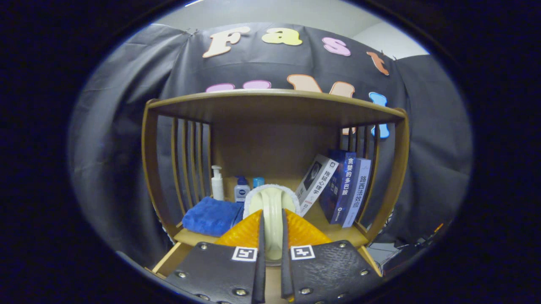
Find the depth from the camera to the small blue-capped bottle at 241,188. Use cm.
47.6 centimeters
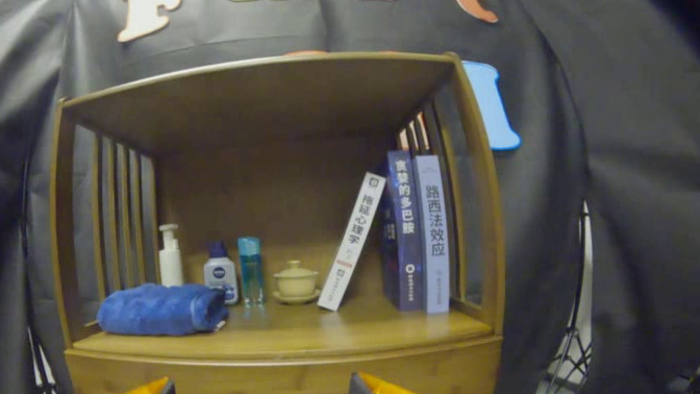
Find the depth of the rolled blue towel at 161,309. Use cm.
36.1 centimeters
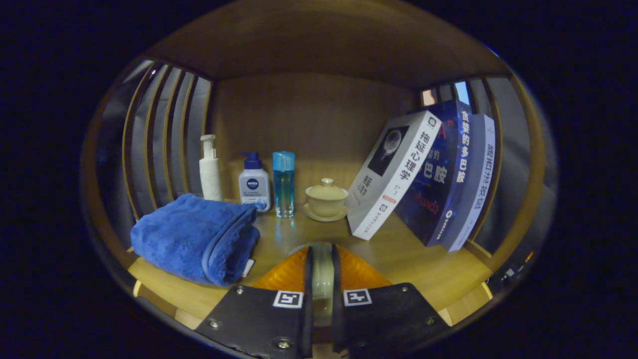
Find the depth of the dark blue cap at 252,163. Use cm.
27.6 centimeters
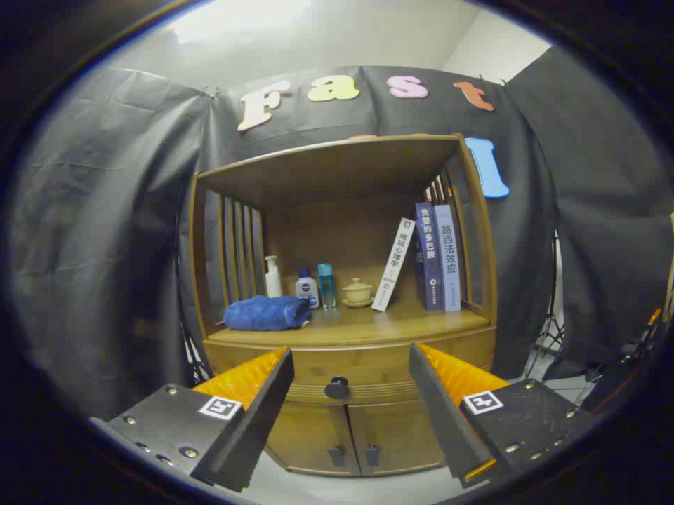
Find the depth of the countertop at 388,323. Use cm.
41.9 centimeters
